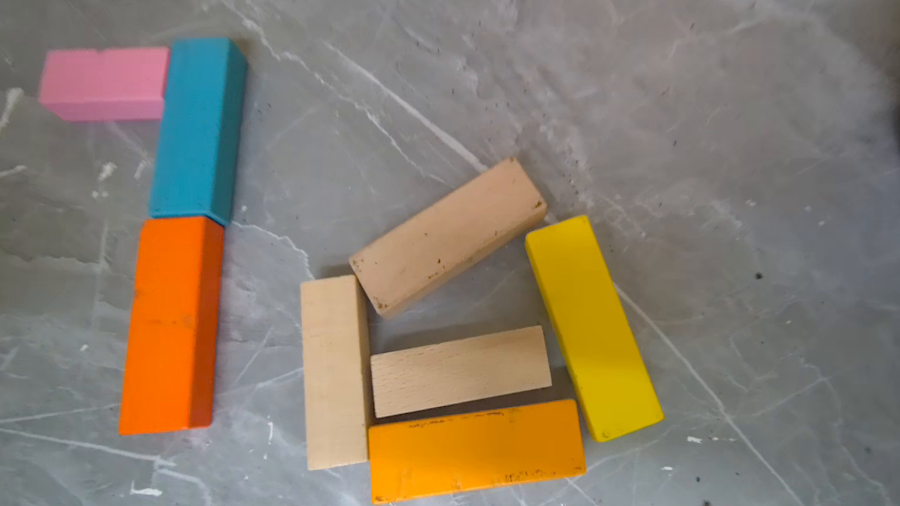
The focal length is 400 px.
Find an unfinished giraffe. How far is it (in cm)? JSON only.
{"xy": [198, 128], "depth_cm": 19.5}
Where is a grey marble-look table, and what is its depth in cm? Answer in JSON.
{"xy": [770, 135], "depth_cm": 21.7}
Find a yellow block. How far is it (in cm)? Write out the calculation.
Position in the image: (592, 327)
Opposite edges: (558, 341), (626, 316)
Apparent size = √((626 - 558)² + (341 - 316)²) = 72 px
Real size ≈ 3.2 cm
Distance = focal length × real size / apparent size = 400 × 3.2 / 72 = 17.8 cm
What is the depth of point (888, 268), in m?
0.201
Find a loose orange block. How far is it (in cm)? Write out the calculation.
Position in the image: (476, 452)
Opposite edges: (370, 465), (581, 436)
Apparent size = √((581 - 370)² + (465 - 436)²) = 213 px
Real size ≈ 8.9 cm
Distance = focal length × real size / apparent size = 400 × 8.9 / 213 = 16.7 cm
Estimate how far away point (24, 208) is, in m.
0.204
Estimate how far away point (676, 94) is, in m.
0.221
